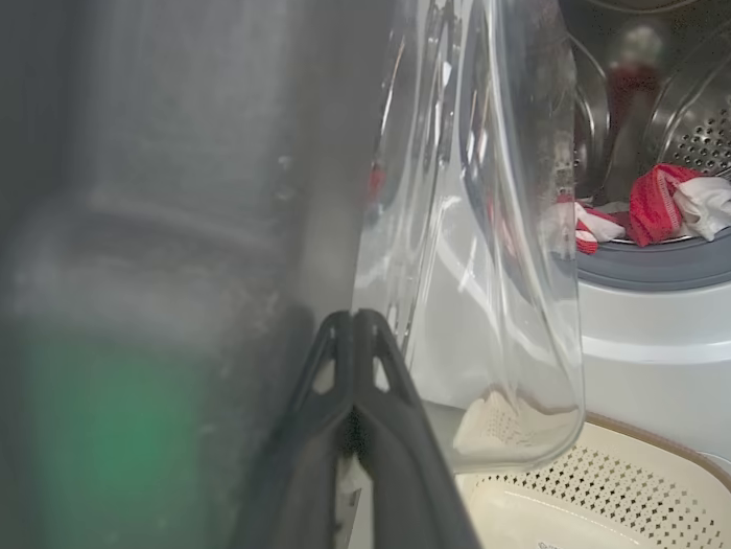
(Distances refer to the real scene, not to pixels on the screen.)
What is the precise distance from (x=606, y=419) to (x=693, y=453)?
0.098 m

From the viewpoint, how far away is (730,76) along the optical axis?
69.1 centimetres

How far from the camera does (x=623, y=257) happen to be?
548 mm

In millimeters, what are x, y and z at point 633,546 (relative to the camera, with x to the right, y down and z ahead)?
(338, 343, 630)

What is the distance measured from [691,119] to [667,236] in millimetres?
295

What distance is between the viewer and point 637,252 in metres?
0.556

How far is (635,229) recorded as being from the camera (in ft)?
1.867

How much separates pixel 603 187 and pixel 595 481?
0.456 metres

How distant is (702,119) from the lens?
0.733m

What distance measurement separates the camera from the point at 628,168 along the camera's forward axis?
31.63 inches

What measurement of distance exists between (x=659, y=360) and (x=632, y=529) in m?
0.251

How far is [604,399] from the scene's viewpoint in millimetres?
598

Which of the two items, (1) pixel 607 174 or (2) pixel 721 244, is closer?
(2) pixel 721 244

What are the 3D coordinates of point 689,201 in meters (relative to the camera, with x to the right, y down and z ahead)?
(0.345, -0.077, 0.539)

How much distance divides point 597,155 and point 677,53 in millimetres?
175

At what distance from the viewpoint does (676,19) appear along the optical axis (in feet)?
2.269

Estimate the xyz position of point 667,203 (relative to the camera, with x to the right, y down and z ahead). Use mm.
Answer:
(323, -75, 541)

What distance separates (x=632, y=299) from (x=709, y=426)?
0.584ft

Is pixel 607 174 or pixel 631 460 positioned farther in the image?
pixel 607 174

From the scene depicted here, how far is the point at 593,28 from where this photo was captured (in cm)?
74.4
